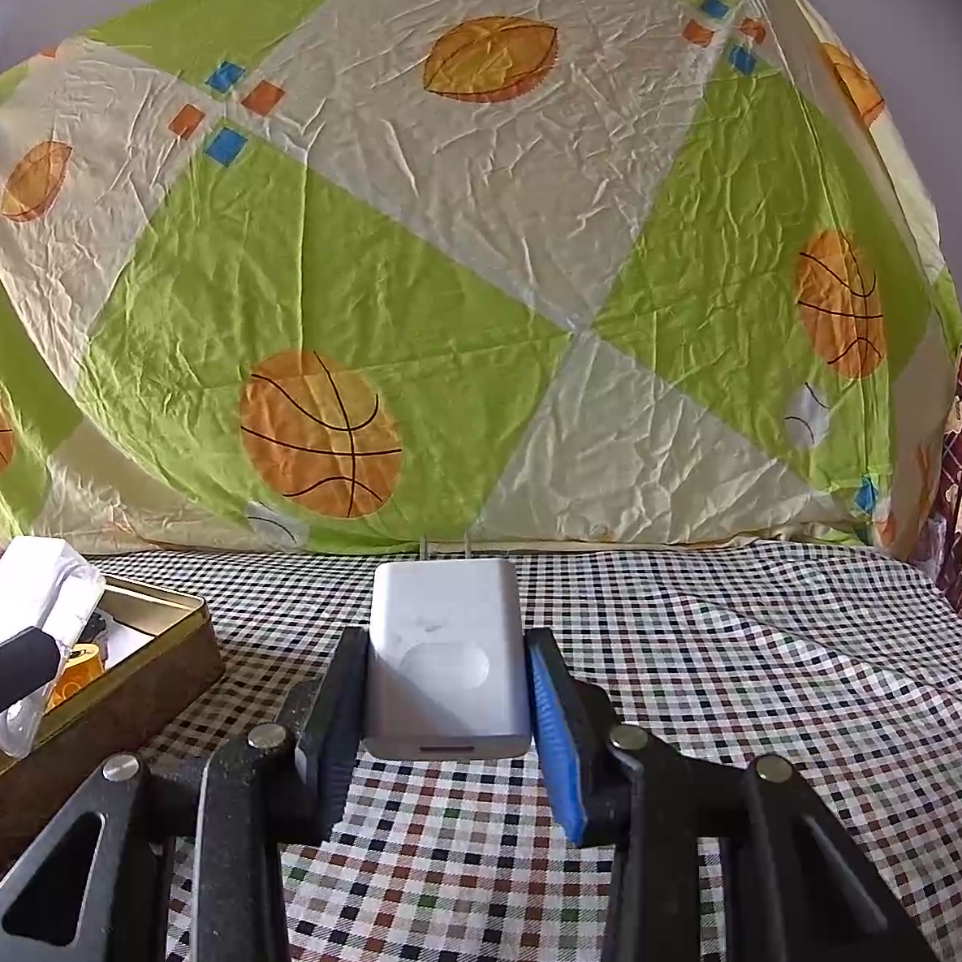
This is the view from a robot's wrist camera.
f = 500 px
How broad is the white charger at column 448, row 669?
3.5 cm
